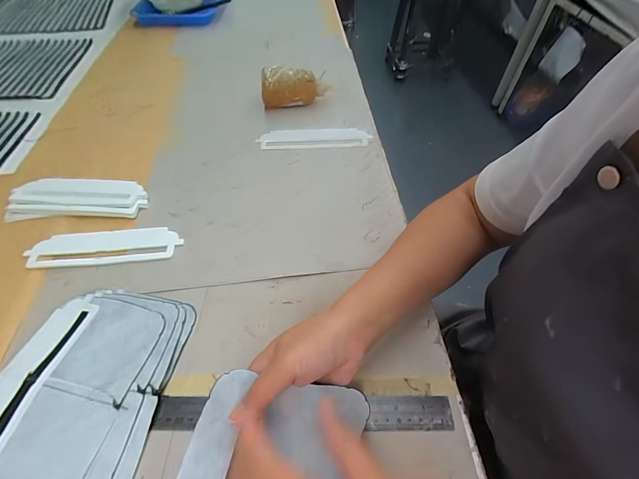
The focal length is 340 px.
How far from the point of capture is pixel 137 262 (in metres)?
0.420

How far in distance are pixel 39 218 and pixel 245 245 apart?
29.2 cm

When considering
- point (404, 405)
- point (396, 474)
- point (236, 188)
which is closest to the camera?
point (396, 474)

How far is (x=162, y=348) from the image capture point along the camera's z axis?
34.9cm

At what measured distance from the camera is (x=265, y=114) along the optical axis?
0.628 metres

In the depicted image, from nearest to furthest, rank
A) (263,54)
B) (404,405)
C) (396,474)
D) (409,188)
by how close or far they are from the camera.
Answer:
1. (396,474)
2. (404,405)
3. (263,54)
4. (409,188)

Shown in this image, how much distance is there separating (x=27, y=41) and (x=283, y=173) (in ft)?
2.523

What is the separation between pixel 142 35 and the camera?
81.1 cm

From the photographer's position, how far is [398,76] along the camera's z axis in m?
1.860

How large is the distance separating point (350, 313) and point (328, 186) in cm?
25.8

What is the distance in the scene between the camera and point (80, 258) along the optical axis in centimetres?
42.3

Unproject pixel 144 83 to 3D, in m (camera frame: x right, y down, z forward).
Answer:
(-0.361, -0.321, 0.691)

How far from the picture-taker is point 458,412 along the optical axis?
1.021ft

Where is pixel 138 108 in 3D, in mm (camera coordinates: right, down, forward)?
(-348, -253, 646)

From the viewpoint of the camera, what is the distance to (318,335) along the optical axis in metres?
0.256

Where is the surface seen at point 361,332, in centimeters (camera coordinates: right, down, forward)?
(3.4, 7.6, 27.2)

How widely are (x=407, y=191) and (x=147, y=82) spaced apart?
1.598 metres

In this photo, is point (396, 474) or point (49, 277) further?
point (49, 277)

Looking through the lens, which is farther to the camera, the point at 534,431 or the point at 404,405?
the point at 404,405

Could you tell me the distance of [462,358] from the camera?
404 millimetres

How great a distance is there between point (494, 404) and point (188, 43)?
99.8 centimetres

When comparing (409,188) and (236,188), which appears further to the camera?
(409,188)

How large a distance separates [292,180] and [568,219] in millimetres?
348
